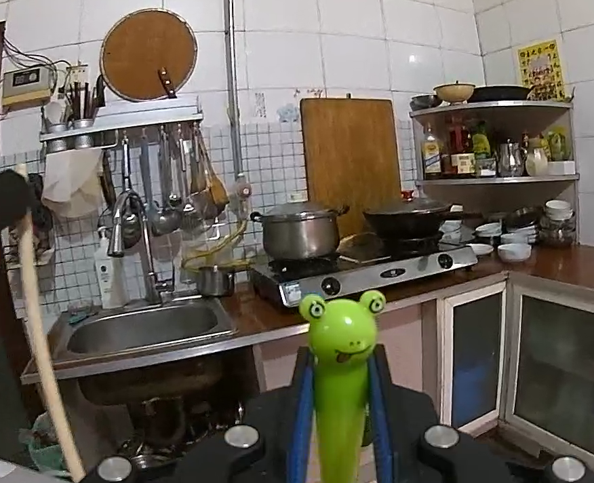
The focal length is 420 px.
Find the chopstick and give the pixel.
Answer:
(46, 366)

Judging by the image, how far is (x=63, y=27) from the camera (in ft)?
4.152

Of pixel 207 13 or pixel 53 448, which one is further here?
pixel 207 13

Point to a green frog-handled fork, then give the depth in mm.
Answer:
(338, 414), 108 mm

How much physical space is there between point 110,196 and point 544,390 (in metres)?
1.698

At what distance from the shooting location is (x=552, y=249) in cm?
156.4

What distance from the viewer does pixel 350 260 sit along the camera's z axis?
1.359 m

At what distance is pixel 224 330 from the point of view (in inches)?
41.87

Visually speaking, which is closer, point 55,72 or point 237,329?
point 237,329

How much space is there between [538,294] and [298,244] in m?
0.810

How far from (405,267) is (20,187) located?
1.233m

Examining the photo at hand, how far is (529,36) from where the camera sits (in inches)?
63.93

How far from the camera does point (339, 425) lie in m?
0.109

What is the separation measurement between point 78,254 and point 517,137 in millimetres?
1937

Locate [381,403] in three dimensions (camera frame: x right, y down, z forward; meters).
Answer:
(0.019, 0.037, 0.089)

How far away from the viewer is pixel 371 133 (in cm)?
173.3

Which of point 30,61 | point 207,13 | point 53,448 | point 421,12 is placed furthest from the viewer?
point 421,12

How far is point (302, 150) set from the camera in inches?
65.15

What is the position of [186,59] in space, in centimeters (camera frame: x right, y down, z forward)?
(-43.0, -68.3, 143.7)
